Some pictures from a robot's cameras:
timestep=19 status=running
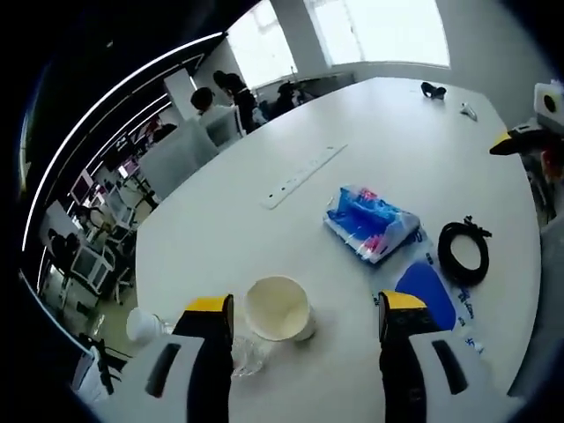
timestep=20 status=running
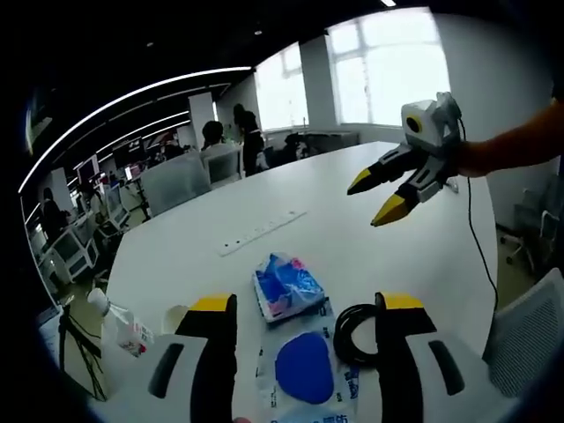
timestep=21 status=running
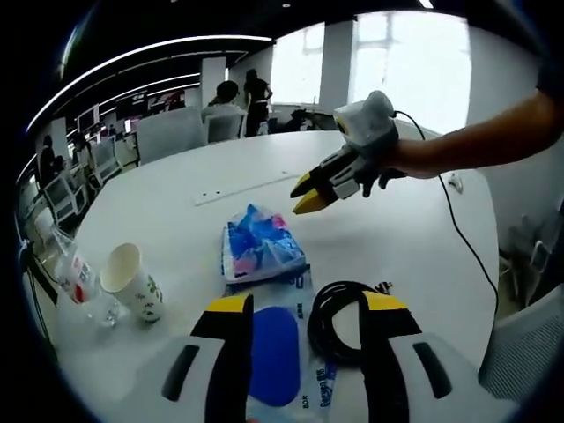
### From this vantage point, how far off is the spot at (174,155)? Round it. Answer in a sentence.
The distance between the lens and the spot at (174,155) is 72 cm.

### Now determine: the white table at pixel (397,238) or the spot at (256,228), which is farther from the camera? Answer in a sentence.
In this photo, of the white table at pixel (397,238) and the spot at (256,228), the more distant one is the white table at pixel (397,238).

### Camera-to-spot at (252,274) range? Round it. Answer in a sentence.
The estimated depth of the spot at (252,274) from the camera is 20 cm.

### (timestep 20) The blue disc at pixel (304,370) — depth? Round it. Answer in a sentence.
The camera is separated from the blue disc at pixel (304,370) by 18 cm.

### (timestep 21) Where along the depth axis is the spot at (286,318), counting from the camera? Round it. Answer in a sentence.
The depth of the spot at (286,318) is 18 cm.

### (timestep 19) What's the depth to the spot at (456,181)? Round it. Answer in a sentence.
Seen from the camera, the spot at (456,181) lies at a depth of 29 cm.

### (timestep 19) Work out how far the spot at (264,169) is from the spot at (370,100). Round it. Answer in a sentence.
The spot at (264,169) and the spot at (370,100) are 69 cm apart.

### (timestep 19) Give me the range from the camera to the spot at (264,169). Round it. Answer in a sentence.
The z-distance from the camera to the spot at (264,169) is 54 cm.

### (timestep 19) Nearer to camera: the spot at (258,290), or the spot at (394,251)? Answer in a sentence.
Depth-wise, of the spot at (258,290) and the spot at (394,251), the nearer is the spot at (258,290).

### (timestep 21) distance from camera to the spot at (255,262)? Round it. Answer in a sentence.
The z-distance from the camera to the spot at (255,262) is 20 cm.

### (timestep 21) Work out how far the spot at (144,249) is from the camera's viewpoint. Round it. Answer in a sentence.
The distance between the camera and the spot at (144,249) comes out to 24 cm.

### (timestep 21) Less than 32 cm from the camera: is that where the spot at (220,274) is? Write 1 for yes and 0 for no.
1

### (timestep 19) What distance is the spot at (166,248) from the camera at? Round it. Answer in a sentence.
The spot at (166,248) sits 43 cm from the camera.

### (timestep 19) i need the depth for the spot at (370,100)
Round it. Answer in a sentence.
By my estimate, the spot at (370,100) is 77 cm from the camera.

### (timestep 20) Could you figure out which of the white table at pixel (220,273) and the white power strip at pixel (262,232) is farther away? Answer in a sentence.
When the white table at pixel (220,273) and the white power strip at pixel (262,232) are compared by camera distance, the farther is the white power strip.

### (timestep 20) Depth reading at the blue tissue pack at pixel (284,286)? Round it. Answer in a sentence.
The camera sees the blue tissue pack at pixel (284,286) at a depth of 27 cm.

